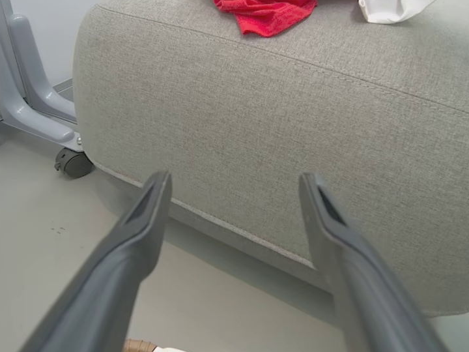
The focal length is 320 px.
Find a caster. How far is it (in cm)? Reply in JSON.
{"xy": [73, 163], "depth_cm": 57.0}
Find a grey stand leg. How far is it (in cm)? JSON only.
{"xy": [47, 102], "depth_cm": 63.4}
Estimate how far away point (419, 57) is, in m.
0.281
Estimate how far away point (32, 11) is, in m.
0.590
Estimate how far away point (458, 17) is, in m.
0.342
